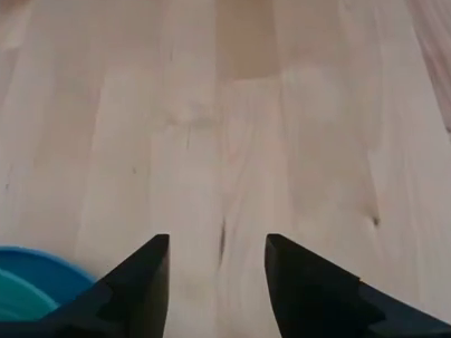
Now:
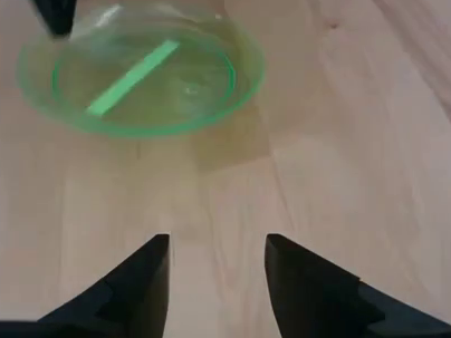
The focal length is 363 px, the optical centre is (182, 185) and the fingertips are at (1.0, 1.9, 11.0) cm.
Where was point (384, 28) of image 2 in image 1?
out of view
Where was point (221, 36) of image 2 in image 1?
out of view
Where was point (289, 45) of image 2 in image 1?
out of view
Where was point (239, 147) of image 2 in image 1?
[256, 62]
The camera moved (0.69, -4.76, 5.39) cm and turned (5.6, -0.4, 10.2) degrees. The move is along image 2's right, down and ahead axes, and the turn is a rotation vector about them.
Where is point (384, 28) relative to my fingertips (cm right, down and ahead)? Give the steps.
Same point in image 1: out of view, so can't triangulate
Estimated depth ≈ 23.1 cm
Right of the camera ≈ 13.0 cm
Down from the camera ≈ -10.2 cm
Offset = (right, down, depth) - fingertips = (13.0, -10.2, 23.1) - (1.0, 1.9, 11.0) = (12.0, -12.1, 12.1) cm
Between the fingers? no
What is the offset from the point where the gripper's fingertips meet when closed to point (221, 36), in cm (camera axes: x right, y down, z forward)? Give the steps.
Same point in image 1: out of view, so can't triangulate
Estimated depth ≈ 27.3 cm
Right of the camera = (x - centre x) · depth / focal length = (221 - 182) · 27.3 / 363 = 2.9 cm
Down from the camera = (y - centre y) · depth / focal length = (36 - 185) · 27.3 / 363 = -11.2 cm
Offset = (right, down, depth) - fingertips = (2.9, -11.2, 27.3) - (1.0, 1.9, 11.0) = (1.9, -13.1, 16.3) cm
Between the fingers? no
